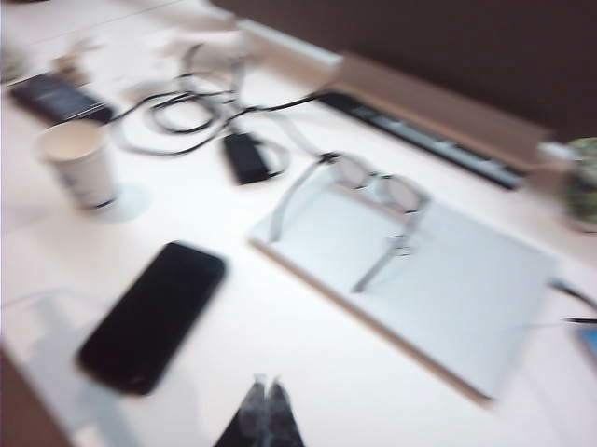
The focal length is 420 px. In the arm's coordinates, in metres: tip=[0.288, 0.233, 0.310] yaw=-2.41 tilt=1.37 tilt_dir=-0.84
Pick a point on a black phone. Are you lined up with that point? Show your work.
Black phone: at (127, 353)
Where the gripper would land if it went straight down: below the image
Gap right in the image ~ -0.156 m
Gap up in the image ~ 0.154 m
Image right, in the arm's axes = (cos(yaw), sin(yaw)) = (cos(-2.41), sin(-2.41)) = (-0.744, -0.668)
Image up, in the arm's axes = (-sin(yaw), cos(yaw)) = (0.668, -0.744)
Move = gap right * image right + gap up * image up = -0.156 * (-0.744, -0.668) + 0.154 * (0.668, -0.744) = (0.219, -0.010) m
New position = tip + move = (0.288, 0.233) + (0.219, -0.010) = (0.507, 0.223) m
Length of the move = sqrt(0.219**2 + (-0.010)**2) = 0.219 m
Lined up (within 0.02 m)? 0.219 >= 0.02, so no
